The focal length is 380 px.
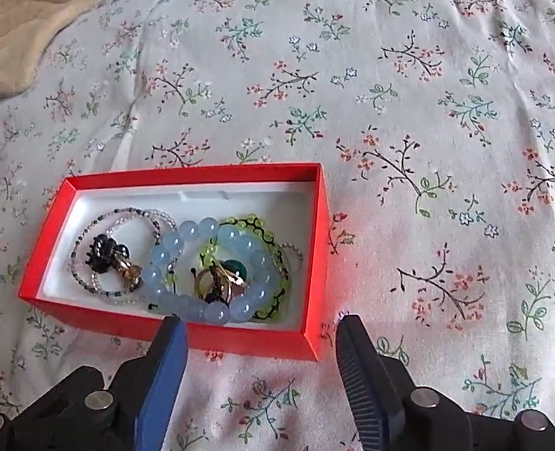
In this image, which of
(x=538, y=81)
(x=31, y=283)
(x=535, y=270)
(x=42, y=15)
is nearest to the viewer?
(x=535, y=270)

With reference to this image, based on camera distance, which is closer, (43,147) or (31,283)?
(31,283)

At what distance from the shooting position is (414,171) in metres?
0.244

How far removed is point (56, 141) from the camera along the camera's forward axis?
1.177 feet

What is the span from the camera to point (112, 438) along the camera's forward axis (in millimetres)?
62

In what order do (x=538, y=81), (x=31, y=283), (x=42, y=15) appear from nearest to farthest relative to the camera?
(x=31, y=283)
(x=538, y=81)
(x=42, y=15)

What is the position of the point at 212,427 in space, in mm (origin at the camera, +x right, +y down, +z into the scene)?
(-35, 111, 187)

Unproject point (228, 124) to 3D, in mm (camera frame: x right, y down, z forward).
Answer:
(-40, -83, 304)

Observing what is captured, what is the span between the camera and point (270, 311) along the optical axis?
0.183 meters

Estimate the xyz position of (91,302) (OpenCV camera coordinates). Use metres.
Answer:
(-0.113, 0.046, 0.209)

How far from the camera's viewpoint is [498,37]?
26.9 centimetres

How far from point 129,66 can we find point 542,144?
1.275 feet

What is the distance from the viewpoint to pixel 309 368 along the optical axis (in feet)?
0.649

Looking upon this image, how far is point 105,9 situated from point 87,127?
22.8 centimetres

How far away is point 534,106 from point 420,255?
16.2 centimetres

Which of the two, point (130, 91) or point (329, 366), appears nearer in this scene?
point (329, 366)

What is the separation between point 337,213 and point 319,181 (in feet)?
0.179

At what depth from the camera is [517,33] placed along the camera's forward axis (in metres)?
0.261

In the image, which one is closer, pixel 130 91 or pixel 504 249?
pixel 504 249

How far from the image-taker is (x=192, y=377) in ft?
0.675

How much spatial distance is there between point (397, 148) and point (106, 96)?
304mm

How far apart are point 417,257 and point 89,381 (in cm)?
18.7

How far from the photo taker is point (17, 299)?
0.846 feet
